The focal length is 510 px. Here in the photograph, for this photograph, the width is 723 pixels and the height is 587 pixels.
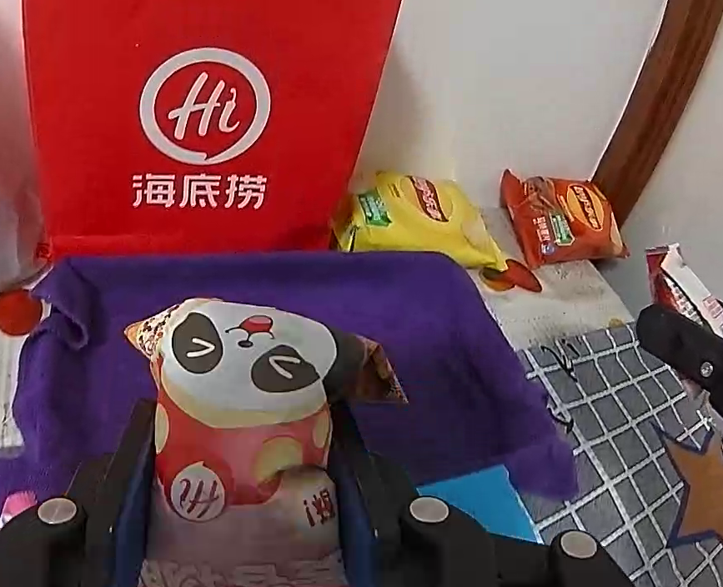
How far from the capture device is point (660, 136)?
0.591 meters

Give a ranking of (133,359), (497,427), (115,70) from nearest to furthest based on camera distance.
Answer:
(115,70), (133,359), (497,427)

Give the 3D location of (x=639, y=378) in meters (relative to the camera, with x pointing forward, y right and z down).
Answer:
(0.469, 0.291, 0.085)

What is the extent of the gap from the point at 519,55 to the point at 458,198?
17.2cm

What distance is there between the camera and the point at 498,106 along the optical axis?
53.0 centimetres

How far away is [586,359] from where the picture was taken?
1.504 feet

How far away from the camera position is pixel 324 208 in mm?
385

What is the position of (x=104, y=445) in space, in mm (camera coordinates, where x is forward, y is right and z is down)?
(267, -148, 92)

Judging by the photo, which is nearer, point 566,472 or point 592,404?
point 566,472

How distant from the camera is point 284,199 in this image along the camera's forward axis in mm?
368

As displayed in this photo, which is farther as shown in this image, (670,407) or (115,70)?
(670,407)

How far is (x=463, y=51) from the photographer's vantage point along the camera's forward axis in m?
0.464

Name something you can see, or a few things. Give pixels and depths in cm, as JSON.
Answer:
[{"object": "red paper bag", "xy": [208, 80], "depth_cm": 28.4}]

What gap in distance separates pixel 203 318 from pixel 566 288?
526 millimetres

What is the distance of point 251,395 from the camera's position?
0.293 feet

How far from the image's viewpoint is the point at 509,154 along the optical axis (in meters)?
0.588

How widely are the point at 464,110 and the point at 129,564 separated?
0.529 m

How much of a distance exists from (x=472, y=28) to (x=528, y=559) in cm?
48.4
